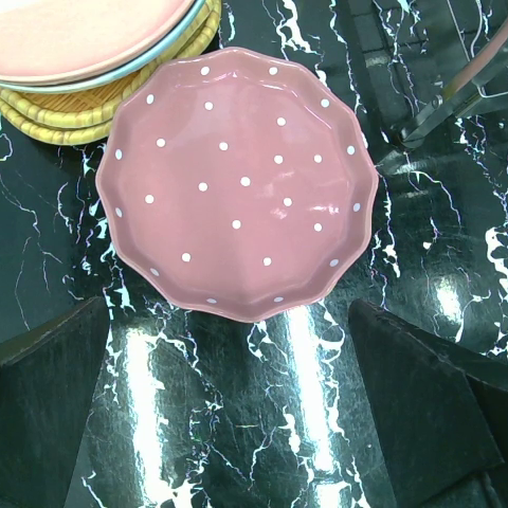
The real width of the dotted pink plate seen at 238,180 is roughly 19.1 centimetres.
